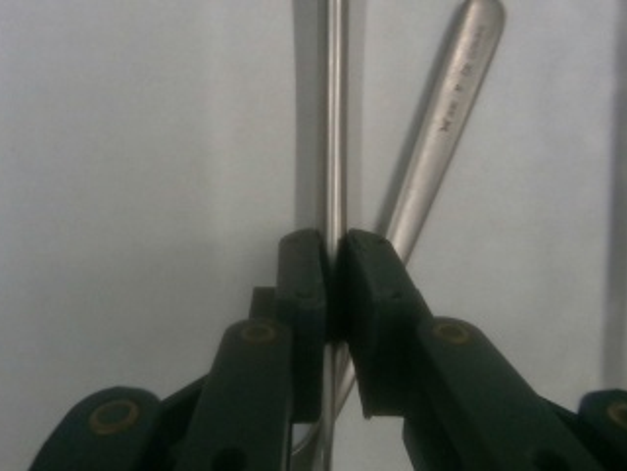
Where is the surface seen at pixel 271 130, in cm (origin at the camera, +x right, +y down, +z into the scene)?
(-1.1, -2.7, 11.0)

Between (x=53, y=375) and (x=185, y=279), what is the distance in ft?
0.139

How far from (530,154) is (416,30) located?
47mm

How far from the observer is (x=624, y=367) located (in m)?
0.134

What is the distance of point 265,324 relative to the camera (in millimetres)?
68

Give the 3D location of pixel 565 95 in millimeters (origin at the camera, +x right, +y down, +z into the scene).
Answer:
(71, -40, 123)

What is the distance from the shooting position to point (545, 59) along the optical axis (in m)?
0.121

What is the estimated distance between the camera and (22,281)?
0.104 meters

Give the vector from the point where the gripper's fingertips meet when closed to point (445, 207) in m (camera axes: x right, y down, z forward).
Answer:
(0.033, -0.015, 0.008)

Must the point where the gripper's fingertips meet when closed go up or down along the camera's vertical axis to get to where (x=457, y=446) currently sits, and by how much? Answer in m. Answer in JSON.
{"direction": "down", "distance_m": 0.018}

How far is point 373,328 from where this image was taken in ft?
0.233

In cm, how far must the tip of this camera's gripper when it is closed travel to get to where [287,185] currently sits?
2.2

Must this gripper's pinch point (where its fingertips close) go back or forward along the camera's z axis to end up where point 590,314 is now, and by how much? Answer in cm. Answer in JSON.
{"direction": "forward", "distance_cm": 1.8}

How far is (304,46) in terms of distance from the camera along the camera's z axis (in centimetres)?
11.0

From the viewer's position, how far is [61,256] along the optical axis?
0.105 m

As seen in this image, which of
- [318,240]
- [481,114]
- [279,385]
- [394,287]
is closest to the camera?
[279,385]

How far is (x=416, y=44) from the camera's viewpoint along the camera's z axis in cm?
11.5

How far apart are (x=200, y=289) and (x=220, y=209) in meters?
0.022

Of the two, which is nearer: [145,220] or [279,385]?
[279,385]

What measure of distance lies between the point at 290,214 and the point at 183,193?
2.8 centimetres

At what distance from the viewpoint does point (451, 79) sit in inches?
4.54

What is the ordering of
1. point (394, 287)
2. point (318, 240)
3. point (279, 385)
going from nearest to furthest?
point (279, 385) → point (394, 287) → point (318, 240)

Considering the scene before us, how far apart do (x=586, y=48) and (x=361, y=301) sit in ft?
0.338

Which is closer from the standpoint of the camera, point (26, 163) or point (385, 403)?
point (385, 403)

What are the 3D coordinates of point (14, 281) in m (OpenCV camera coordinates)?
(-0.076, 0.012, 0.103)

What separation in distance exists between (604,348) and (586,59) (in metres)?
0.085

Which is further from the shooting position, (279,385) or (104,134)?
(104,134)
